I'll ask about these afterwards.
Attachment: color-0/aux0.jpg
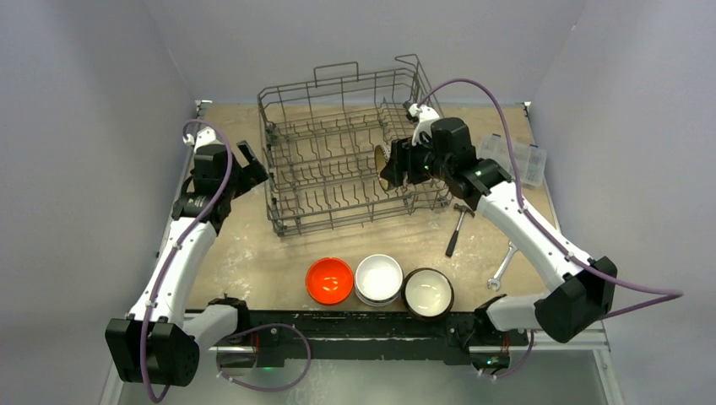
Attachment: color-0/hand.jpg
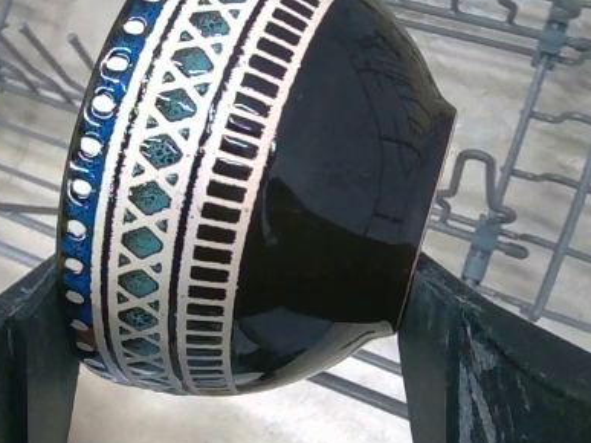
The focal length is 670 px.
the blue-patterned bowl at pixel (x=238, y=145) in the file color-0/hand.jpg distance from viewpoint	0.106 meters
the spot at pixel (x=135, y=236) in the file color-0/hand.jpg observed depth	0.108 meters
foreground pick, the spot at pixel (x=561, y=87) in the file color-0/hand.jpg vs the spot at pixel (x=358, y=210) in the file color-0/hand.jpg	the spot at pixel (x=358, y=210) in the file color-0/hand.jpg
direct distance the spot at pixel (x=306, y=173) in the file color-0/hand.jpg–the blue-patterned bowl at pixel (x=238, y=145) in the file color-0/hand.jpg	0.013 meters
